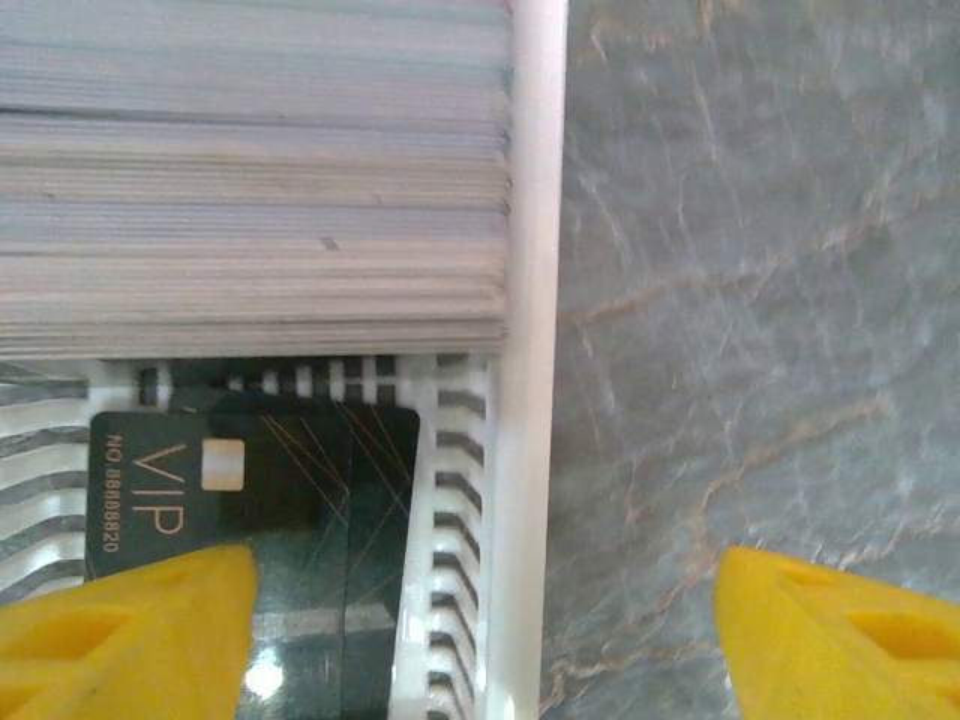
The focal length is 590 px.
Query: Which way must the camera pan, right or left, for the dark credit card at [255, 480] to arrive at the middle of the frame? Answer in JSON.
Result: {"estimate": "left"}
Query: Someone facing the camera is told to glance toward the dark credit card at [255, 480]. With 12 o'clock straight ahead, should they glance nearer 9 o'clock or 3 o'clock? Answer in JSON.
Result: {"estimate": "3 o'clock"}
